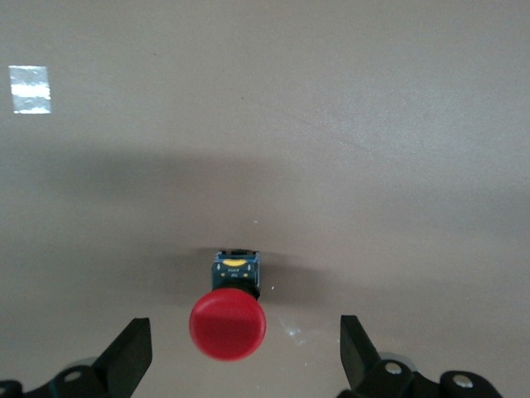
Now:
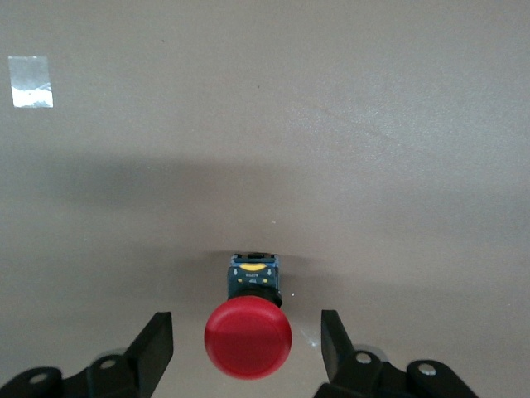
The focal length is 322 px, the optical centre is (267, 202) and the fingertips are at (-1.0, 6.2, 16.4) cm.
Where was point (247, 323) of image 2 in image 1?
[227, 311]
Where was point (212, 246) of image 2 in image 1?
[199, 243]
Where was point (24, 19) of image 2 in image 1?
[25, 31]
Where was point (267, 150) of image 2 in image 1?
[249, 156]
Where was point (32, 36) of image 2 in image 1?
[32, 48]
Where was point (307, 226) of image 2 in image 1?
[287, 226]
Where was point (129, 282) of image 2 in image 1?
[121, 275]
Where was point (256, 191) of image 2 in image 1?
[240, 192]
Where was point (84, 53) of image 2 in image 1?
[81, 64]
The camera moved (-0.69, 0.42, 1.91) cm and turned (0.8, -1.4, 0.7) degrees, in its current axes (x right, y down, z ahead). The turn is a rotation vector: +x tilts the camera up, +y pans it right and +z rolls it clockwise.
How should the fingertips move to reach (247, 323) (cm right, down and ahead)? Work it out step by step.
In image 1: (227, 311)
Lens distortion: small
With the camera's turn undone = (227, 311) rotated by (-0.8, 1.4, -0.7) degrees = (236, 316)
Disparity in x = 236 - 247 = -11 px
Pixels from centre = 236 - 267 = -31 px
Depth = (focal length * move right - pixels from centre * move ahead) / disparity = (322 * (-0.69) - (-31) * 1.91) / (-11) = (-222.18 - (-59.21)) / (-11) = -162.97 / (-11) = 14.8 cm
Right of the camera = (x - centre x) * depth / focal length = (247 - 267) * 14.8 / 322 = -0.9 cm
Down from the camera = (y - centre y) * depth / focal length = (323 - 202) * 14.8 / 322 = 5.6 cm
From the fingertips = (right, down, depth) - fingertips = (-0.9, 5.6, 14.8) - (-1.0, 6.2, 16.4) = (0.1, -0.6, -1.6) cm
If I closed now, would that point be between the fingertips? yes
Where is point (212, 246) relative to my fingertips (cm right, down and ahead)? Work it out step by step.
In image 1: (199, 243)
Lens distortion: small
With the camera's turn undone = (199, 243) rotated by (-0.8, 1.4, -0.7) degrees = (208, 248)
Disparity in x = 208 - 212 = -4 px, too small to triangulate
Estimated depth: about 21.0 cm
Right of the camera = (x - centre x) * depth / focal length = (212 - 267) * 21.0 / 322 = -3.6 cm
Down from the camera = (y - centre y) * depth / focal length = (246 - 202) * 21.0 / 322 = 2.9 cm
From the fingertips = (right, down, depth) - fingertips = (-3.6, 2.9, 21.0) - (-1.0, 6.2, 16.4) = (-2.6, -3.3, 4.6) cm
If I closed now, would that point be between the fingertips? no
